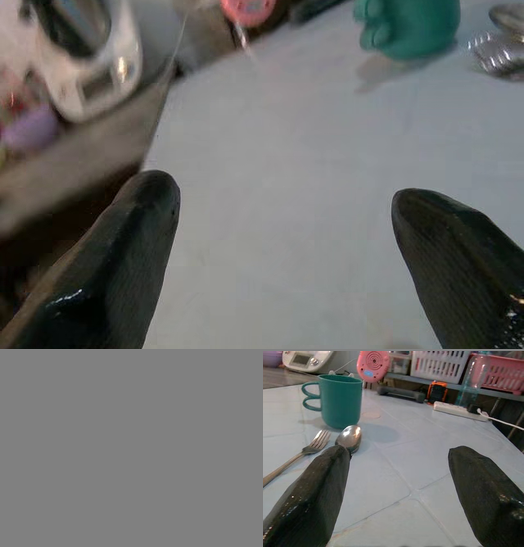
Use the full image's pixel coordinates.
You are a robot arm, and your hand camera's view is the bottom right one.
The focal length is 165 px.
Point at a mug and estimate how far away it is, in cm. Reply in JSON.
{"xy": [340, 400], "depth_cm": 28.7}
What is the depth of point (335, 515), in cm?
7.6
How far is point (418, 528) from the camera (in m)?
0.160
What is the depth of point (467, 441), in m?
0.379
